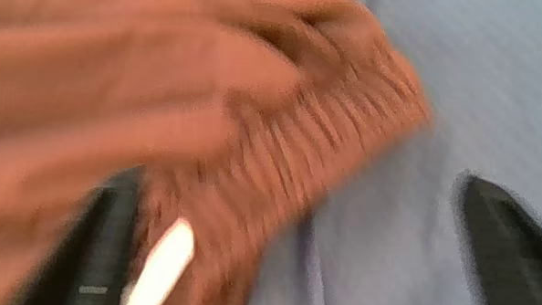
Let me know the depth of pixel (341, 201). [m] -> 0.271 meters
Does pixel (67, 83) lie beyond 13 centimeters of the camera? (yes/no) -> Yes
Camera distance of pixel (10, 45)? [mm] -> 260 millimeters
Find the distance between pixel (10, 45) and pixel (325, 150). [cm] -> 14.7 centimeters
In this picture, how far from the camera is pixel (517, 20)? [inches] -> 11.1 inches
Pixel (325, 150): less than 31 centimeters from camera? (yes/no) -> Yes
